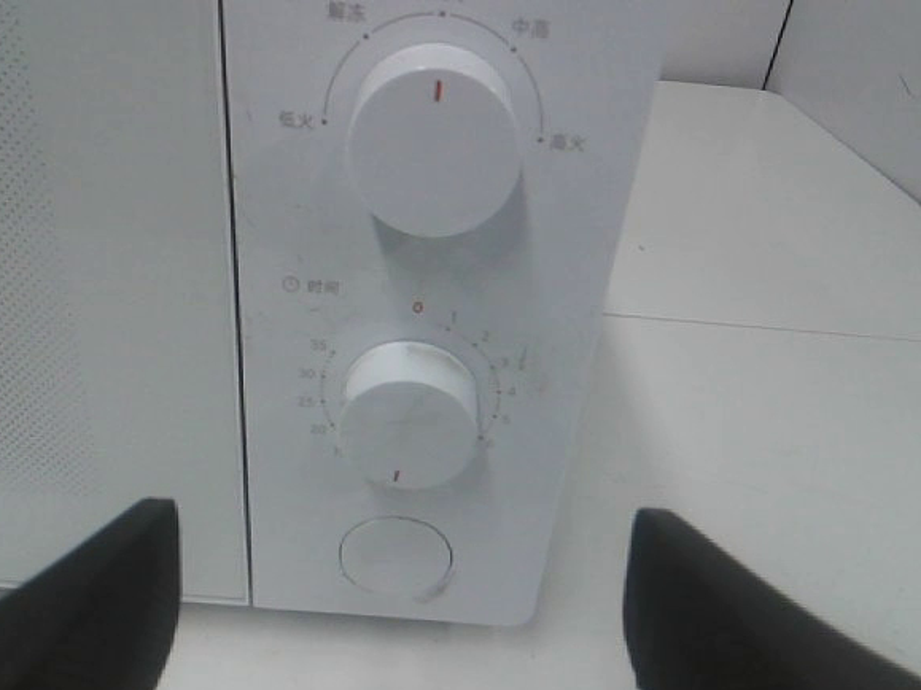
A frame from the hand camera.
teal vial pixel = Not in view.
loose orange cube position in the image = Not in view.
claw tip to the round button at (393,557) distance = 13.2 centimetres.
